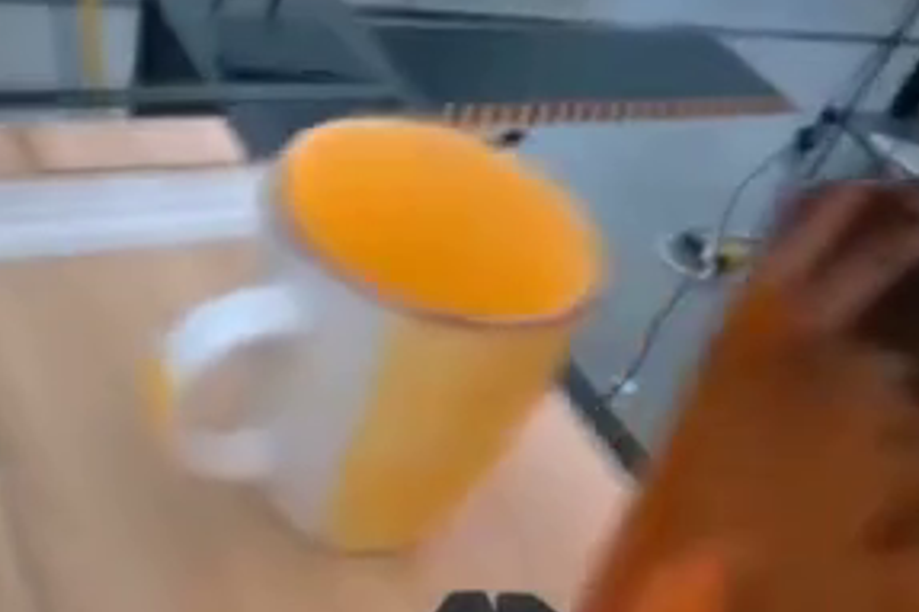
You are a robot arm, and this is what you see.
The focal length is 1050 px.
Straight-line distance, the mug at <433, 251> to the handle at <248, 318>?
6.1cm.
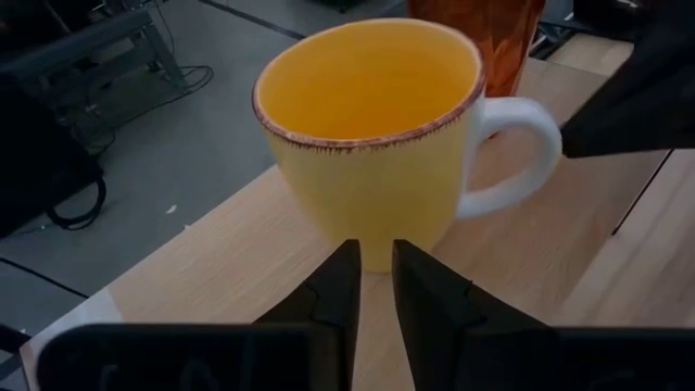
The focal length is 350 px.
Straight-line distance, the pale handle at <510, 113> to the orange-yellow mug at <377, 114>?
6.2cm.
